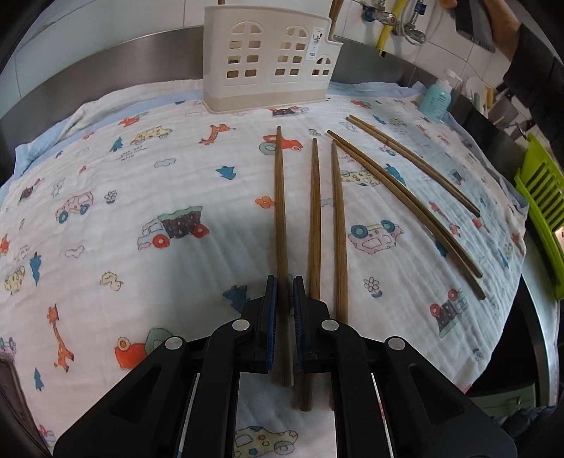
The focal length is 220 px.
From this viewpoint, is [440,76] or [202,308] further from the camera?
[440,76]

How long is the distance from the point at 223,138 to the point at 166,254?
5.31 inches

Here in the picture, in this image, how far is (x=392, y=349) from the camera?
2.44 inches

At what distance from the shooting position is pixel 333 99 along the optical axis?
0.319 m

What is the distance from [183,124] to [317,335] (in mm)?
247

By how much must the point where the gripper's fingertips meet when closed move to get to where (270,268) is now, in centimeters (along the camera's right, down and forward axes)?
(-0.8, -0.9, 0.4)

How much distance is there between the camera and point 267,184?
175 millimetres

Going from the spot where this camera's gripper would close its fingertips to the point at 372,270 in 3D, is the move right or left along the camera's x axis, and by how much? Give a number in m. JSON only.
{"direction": "right", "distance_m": 0.063}

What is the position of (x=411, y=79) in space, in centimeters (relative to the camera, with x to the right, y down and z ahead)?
(39.7, -46.5, 47.3)

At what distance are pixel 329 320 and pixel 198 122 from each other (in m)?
0.241

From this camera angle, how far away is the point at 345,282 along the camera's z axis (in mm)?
134

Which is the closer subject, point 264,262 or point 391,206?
point 264,262

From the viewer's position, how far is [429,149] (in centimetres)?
28.7

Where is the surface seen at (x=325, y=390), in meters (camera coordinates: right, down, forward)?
(0.023, 0.091, 0.095)

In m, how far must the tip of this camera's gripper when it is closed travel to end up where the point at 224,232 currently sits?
0.052

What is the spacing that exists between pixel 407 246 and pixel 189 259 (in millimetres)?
166

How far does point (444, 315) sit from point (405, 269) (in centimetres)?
5.5

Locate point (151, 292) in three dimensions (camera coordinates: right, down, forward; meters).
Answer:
(-0.081, 0.039, 0.110)

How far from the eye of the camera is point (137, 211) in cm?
13.9

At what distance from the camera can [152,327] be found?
9.9 cm

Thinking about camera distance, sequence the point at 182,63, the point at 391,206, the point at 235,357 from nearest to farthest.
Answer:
the point at 235,357
the point at 391,206
the point at 182,63

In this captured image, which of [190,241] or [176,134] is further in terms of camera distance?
[176,134]

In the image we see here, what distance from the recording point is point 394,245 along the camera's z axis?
16.0 centimetres

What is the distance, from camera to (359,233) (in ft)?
0.527

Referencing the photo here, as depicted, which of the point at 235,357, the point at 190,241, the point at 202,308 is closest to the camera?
the point at 235,357

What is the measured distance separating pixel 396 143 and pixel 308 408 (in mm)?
310

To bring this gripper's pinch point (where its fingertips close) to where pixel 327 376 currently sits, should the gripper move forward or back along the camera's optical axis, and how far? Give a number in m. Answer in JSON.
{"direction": "back", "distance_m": 0.030}
